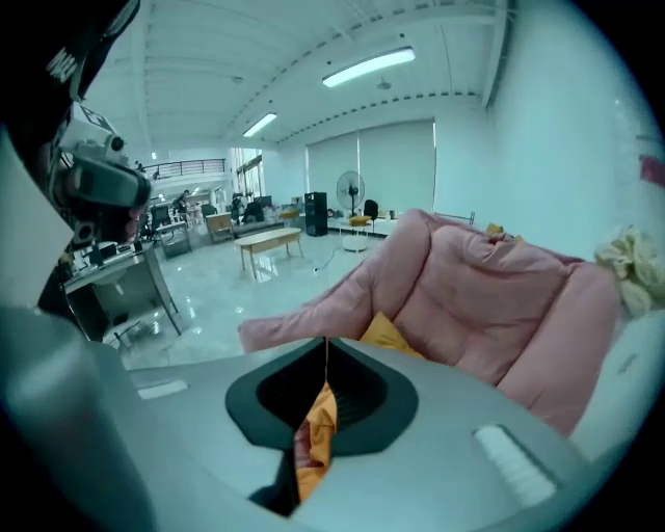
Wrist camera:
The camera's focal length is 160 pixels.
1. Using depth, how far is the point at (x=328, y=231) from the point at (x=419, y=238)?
Approximately 3.66 metres
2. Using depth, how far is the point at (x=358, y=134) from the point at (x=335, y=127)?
Approximately 0.62 metres
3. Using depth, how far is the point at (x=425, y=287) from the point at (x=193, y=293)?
Approximately 2.36 metres
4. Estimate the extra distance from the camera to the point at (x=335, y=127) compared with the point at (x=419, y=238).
Approximately 2.59 metres
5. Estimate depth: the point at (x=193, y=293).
Approximately 1.60 metres
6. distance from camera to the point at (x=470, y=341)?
Approximately 0.30 metres
